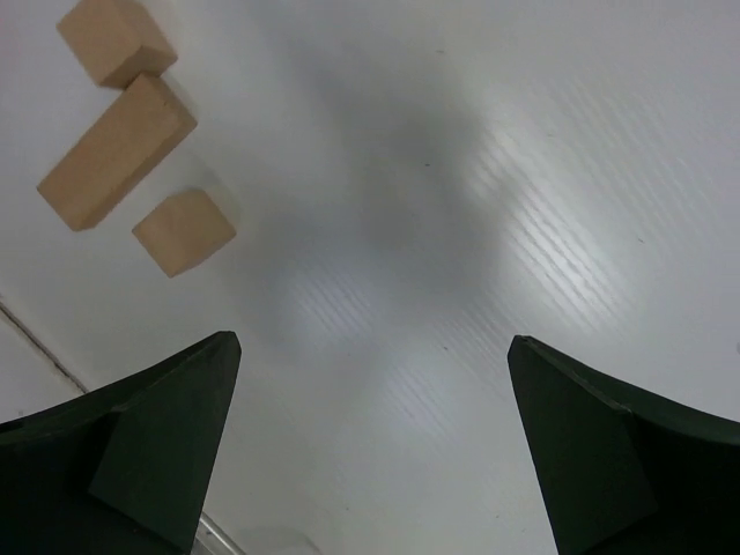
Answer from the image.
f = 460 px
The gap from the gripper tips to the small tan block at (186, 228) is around 12 centimeters.
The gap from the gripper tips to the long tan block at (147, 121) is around 16 centimeters.
